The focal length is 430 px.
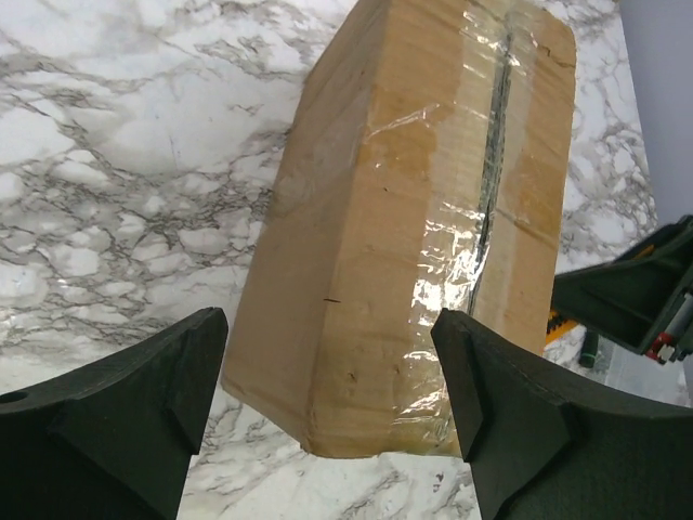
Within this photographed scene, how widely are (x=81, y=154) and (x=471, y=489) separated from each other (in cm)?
49.7

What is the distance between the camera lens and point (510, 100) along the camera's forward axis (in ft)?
0.784

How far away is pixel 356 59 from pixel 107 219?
226 millimetres

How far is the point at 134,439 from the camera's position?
0.087 metres

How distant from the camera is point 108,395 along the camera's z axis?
7.8 cm

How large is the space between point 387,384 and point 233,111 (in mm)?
301

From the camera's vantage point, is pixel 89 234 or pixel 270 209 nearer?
pixel 89 234

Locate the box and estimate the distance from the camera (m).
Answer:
(422, 217), 0.202 m

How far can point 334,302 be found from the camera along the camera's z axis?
7.10 inches

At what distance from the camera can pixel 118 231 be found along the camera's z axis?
1.083 ft

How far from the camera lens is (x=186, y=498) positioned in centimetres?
33.4

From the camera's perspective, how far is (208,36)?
0.378 meters

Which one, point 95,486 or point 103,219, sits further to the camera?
point 103,219

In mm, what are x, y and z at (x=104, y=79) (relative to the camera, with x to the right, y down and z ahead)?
(-196, -148, 336)

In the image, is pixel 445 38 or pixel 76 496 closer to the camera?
pixel 76 496

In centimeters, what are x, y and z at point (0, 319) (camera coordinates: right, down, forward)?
(-24.3, 3.7, 29.1)

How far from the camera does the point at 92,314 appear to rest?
12.46 inches

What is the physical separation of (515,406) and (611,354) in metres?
0.571
